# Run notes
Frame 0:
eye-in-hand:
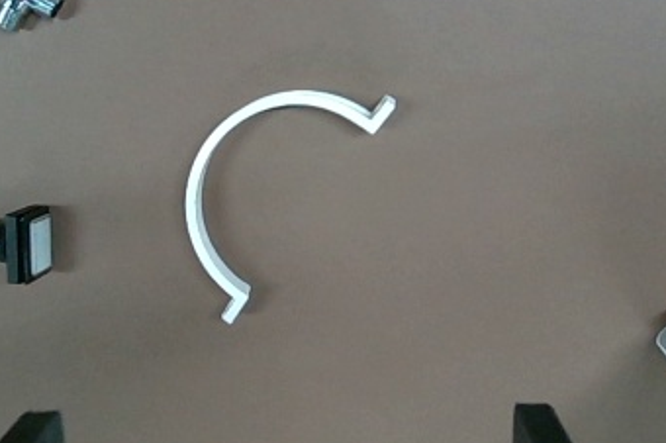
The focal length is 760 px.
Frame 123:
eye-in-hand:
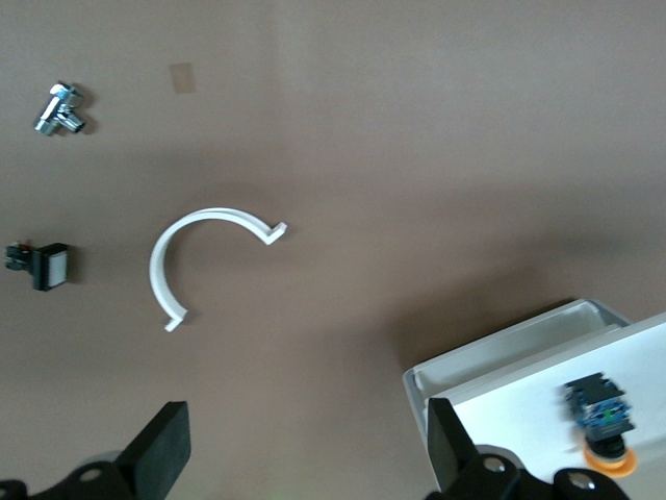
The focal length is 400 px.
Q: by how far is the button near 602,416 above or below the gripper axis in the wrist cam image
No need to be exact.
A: 5 inches down
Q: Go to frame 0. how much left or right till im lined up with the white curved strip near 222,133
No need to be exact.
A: 3 inches to the left
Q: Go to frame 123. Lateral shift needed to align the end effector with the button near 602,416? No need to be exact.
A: 11 inches to the right
